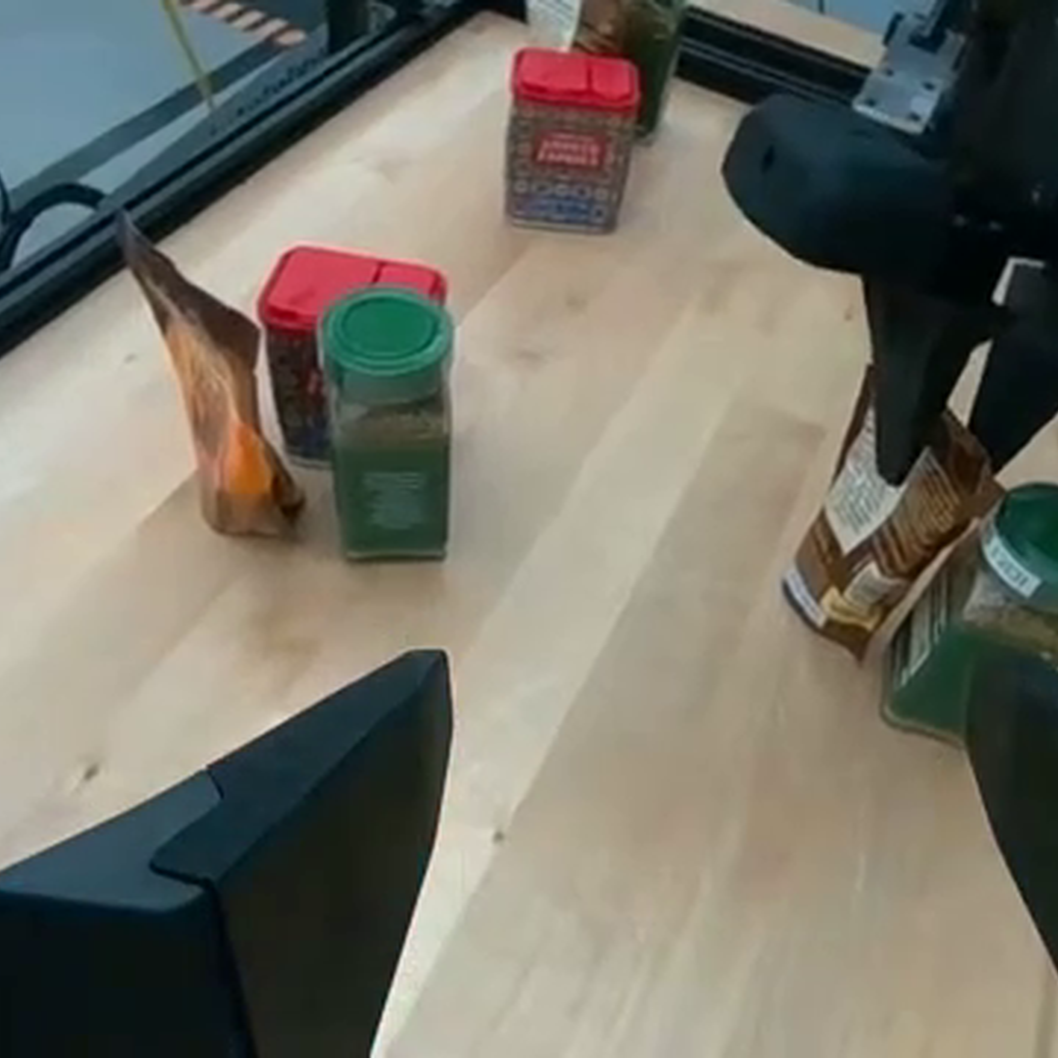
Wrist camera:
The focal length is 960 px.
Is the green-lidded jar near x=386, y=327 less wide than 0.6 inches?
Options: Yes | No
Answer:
No
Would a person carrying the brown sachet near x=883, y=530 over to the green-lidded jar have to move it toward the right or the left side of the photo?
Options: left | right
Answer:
left
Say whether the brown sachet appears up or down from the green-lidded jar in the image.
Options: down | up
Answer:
down
